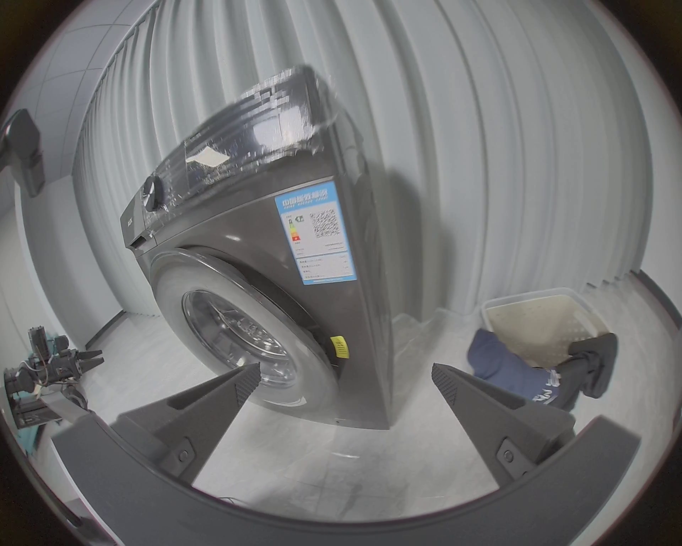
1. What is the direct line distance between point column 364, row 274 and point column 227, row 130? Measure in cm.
22.8 centimeters
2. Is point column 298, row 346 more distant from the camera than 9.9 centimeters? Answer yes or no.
yes
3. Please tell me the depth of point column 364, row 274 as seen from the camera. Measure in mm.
218 millimeters
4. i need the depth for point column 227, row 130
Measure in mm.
149 millimeters
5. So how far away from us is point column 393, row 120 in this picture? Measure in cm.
51.6 centimeters
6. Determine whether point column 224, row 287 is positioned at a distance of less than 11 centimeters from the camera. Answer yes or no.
no
